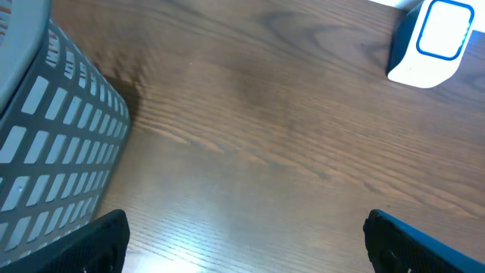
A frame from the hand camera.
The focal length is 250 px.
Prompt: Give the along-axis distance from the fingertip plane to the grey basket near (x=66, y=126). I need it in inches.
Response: about 4.9 inches

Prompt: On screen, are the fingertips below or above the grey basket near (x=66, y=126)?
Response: below

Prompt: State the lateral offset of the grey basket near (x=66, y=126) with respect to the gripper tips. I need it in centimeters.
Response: left by 15.4 centimeters

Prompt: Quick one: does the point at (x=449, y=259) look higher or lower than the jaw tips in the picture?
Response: lower

